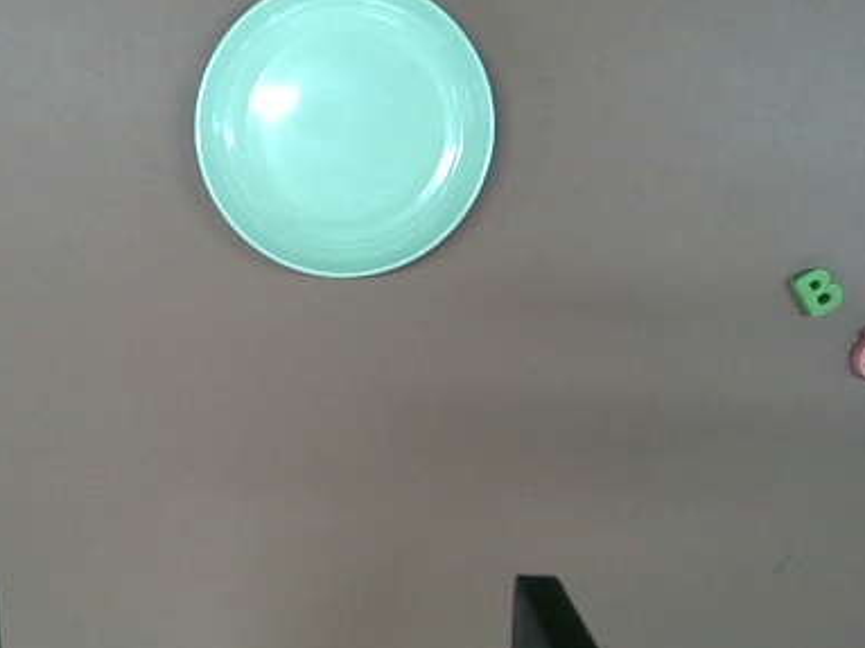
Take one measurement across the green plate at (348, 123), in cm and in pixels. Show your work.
Real size ≈ 20.1 cm
Opposite edges: (195, 126), (495, 126)
Size in pixels = 495 − 195 = 300 px
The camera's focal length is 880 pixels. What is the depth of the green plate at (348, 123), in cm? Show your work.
Depth = focal length × real size / size in pixels = 880 × 20.1 / 300 = 59.0 cm
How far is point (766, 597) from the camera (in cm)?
64.7
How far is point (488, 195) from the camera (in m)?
0.61
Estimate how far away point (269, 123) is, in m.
0.61
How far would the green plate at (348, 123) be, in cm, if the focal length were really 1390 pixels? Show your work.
Depth = focal length × real size / size in pixels = 1390 × 20.1 / 300 = 93.1 cm
